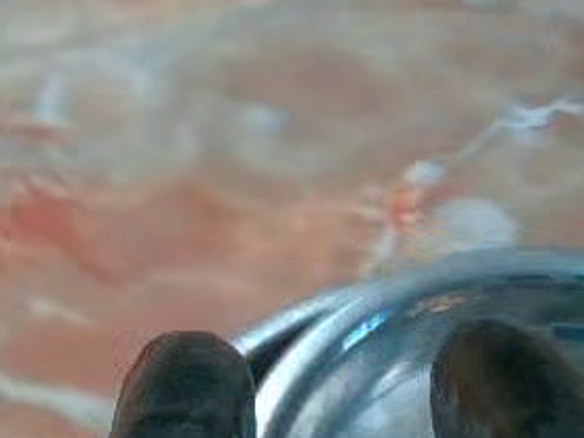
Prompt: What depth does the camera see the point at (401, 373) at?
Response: approx. 6.5 inches

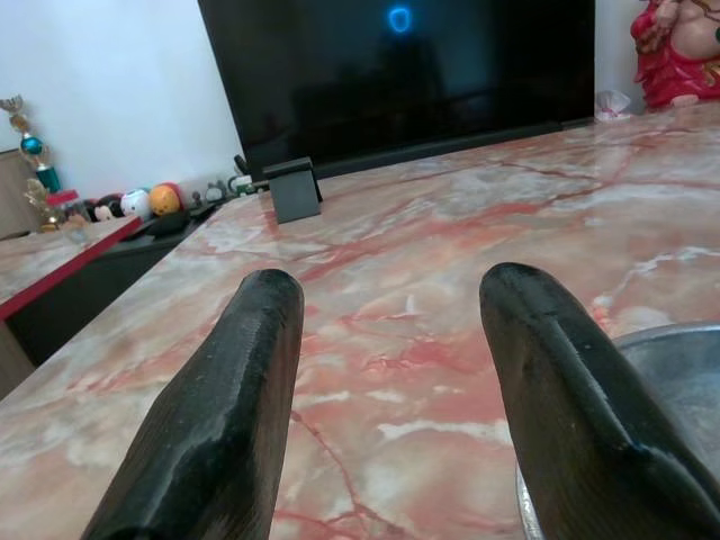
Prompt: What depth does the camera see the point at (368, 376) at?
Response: approx. 11.5 inches

